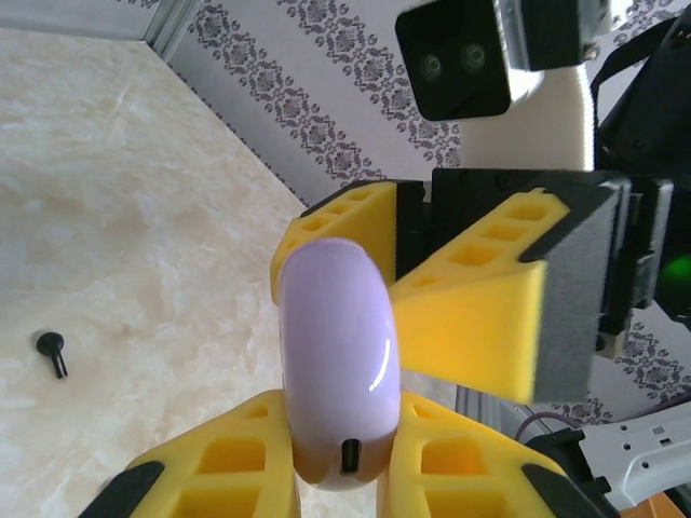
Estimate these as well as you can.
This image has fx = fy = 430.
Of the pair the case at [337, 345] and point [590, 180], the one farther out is point [590, 180].
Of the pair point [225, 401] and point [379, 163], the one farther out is point [379, 163].
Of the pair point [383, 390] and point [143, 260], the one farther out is point [143, 260].
